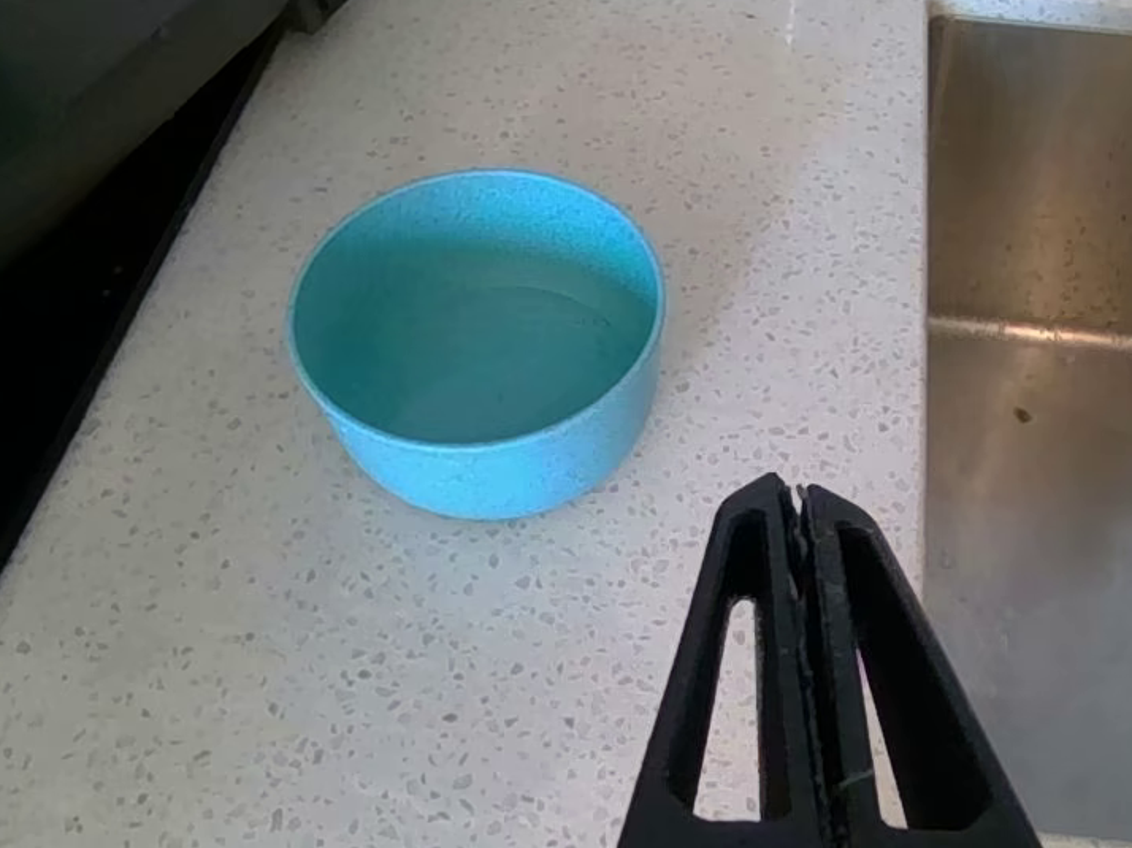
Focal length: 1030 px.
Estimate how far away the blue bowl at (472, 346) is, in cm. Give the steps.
Real size ≈ 11.4 cm
Edge pixels: (454, 517), (492, 170)
Size in pixels = √((492 - 454)² + (517 - 170)²) = 349 px
Distance from the camera = focal length · real size / size in pixels = 1030 · 11.4 / 349 = 33.6 cm
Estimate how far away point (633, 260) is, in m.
0.32
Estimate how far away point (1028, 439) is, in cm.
50.5
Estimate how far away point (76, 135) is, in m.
0.33
